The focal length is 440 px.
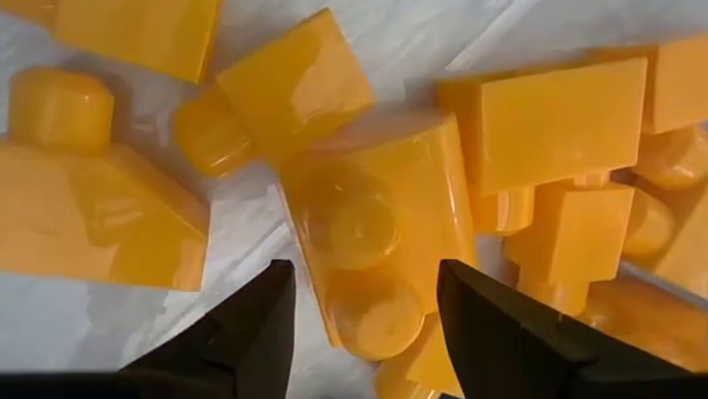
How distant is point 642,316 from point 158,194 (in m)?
0.193

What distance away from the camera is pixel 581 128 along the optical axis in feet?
0.513

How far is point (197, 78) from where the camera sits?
0.390 ft

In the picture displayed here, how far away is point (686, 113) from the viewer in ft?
0.556

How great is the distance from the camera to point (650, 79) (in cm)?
16.2

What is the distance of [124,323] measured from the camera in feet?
0.526

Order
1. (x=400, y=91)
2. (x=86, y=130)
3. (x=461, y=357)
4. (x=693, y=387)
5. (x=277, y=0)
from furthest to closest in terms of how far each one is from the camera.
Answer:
(x=400, y=91) > (x=277, y=0) > (x=86, y=130) > (x=461, y=357) > (x=693, y=387)

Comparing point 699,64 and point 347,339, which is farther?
point 699,64

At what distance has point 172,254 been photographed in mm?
128

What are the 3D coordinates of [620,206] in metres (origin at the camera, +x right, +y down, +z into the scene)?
(0.099, 0.003, 0.172)

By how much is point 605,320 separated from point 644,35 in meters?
0.119

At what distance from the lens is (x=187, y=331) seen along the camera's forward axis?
6.7 centimetres

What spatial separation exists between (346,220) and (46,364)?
134 mm

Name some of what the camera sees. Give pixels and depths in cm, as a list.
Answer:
- yellow block (373, 224): 11.6 cm

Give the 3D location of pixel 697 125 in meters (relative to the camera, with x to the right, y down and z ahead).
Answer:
(0.133, -0.028, 0.180)

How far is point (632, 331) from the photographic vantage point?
0.183 metres

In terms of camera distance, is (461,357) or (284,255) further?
(284,255)

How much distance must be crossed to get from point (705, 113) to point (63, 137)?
8.58 inches
